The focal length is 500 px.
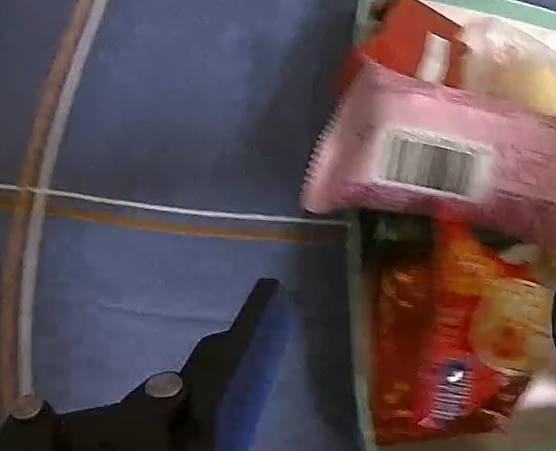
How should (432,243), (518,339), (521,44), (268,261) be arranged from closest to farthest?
(518,339) < (432,243) < (268,261) < (521,44)

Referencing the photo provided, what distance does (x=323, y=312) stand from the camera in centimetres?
20.7

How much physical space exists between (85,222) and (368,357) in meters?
0.13

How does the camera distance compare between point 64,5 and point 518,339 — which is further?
point 64,5

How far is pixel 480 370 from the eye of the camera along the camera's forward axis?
14.8cm

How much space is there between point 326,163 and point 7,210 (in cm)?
14.7

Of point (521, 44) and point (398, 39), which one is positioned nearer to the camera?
point (398, 39)

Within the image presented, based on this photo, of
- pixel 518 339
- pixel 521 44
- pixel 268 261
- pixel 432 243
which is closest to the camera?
pixel 518 339

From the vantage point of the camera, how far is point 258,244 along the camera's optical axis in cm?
21.1

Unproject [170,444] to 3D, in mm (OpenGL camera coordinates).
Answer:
(-19, -35, -73)

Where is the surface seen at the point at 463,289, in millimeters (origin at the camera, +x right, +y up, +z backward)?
(58, -21, -148)

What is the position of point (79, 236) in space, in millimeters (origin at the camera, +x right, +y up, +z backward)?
(-88, -7, -205)

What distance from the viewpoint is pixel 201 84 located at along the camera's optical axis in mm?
226

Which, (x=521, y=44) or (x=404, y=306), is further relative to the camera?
(x=521, y=44)

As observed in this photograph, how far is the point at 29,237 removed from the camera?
202 millimetres

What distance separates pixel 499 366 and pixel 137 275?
14.4 centimetres

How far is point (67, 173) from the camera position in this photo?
0.690 feet

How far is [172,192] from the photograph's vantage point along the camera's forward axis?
21.3cm

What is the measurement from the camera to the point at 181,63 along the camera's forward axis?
228 mm

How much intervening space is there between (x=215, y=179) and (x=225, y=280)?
0.143 ft

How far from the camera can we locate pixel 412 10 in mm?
214
